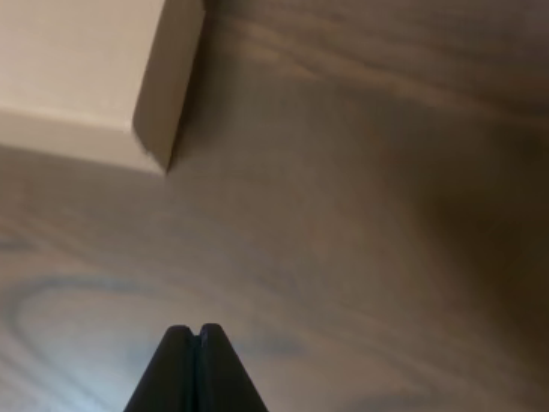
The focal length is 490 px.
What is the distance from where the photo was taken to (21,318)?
0.32 meters

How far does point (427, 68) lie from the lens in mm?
359

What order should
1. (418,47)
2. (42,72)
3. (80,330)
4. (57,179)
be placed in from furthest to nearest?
(418,47) > (57,179) > (80,330) > (42,72)

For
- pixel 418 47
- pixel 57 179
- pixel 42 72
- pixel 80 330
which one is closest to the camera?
pixel 42 72

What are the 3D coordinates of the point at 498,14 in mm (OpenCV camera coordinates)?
(156, -136, 369)

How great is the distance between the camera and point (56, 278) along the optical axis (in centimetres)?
32.1

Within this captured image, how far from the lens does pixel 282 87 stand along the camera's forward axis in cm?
35.4

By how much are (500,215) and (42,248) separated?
1.003ft

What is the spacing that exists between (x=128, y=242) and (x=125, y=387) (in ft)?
0.31

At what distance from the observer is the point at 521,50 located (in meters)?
0.36

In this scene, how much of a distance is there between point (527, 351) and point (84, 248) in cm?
28.5

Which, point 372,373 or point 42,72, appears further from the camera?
point 372,373

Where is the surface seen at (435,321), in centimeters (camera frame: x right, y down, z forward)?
(9.7, 7.0, 32.4)

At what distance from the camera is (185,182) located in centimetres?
33.8

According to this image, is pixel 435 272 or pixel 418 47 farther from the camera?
pixel 418 47

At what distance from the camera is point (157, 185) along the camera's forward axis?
13.26 inches

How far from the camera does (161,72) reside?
0.904 ft

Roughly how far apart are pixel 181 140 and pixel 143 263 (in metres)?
0.09

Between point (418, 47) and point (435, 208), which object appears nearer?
point (435, 208)

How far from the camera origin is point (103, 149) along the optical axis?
29.6 cm

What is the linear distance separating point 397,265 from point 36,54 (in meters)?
0.25

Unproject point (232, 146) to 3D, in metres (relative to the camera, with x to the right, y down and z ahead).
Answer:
(-0.031, -0.042, 0.344)

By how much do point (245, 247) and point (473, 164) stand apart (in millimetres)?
159
